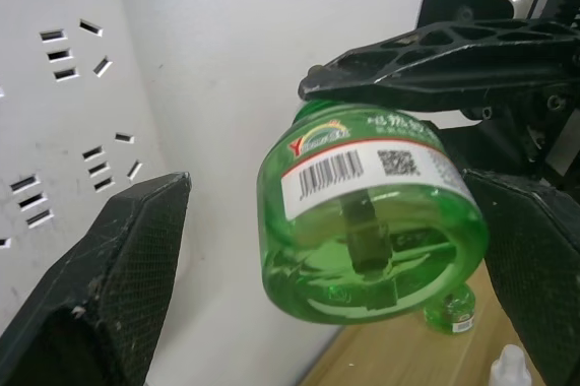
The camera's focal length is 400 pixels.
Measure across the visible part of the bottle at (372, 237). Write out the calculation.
Physical size ≈ 4.9 cm
Edge pixels: (367, 105), (376, 319)
Apparent size = √((376 − 367)² + (319 − 105)²) = 214 px
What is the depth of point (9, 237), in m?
0.128
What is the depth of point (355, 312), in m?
0.089
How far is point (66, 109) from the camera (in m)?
0.137
